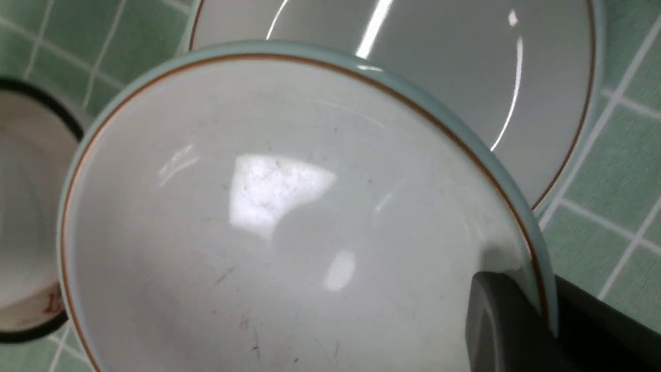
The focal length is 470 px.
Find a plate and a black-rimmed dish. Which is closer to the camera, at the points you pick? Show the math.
Plate: pixel (439, 67), depth: about 20.0 cm
Black-rimmed dish: pixel (20, 207), depth: about 17.6 cm
Depths: 17.6 < 20.0
Answer: black-rimmed dish
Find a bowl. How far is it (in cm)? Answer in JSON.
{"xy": [289, 216], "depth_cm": 12.6}
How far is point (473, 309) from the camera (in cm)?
11.1
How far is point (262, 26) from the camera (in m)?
0.213
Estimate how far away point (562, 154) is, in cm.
19.0
